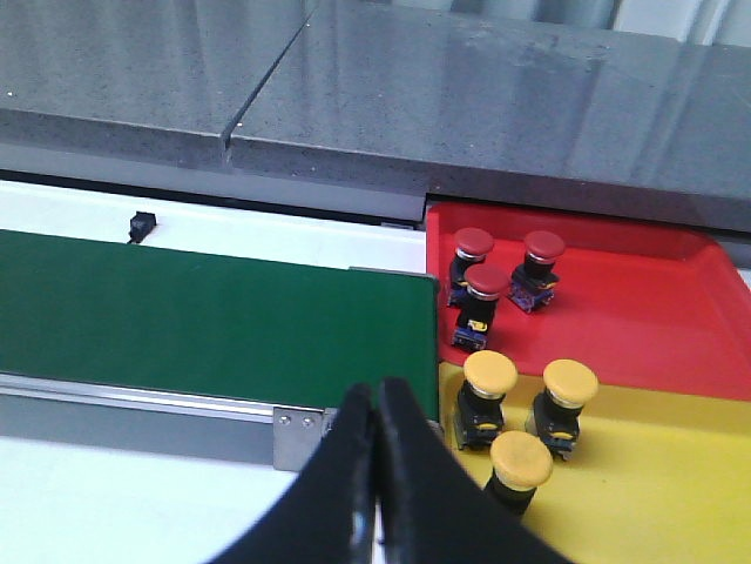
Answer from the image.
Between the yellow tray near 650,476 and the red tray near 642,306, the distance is 20.7 centimetres.
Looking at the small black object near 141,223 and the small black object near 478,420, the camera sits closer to the small black object near 478,420.
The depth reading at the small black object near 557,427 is 42.1 centimetres.
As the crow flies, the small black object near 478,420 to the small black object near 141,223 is 41.5 centimetres.
